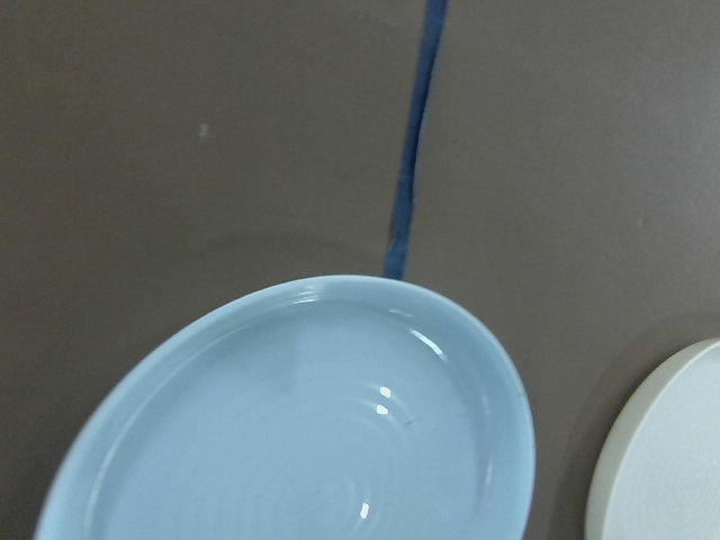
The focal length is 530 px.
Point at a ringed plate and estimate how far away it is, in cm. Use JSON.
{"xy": [303, 439], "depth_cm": 19.5}
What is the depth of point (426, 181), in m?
0.215
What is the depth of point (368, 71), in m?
0.199
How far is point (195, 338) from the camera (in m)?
0.171
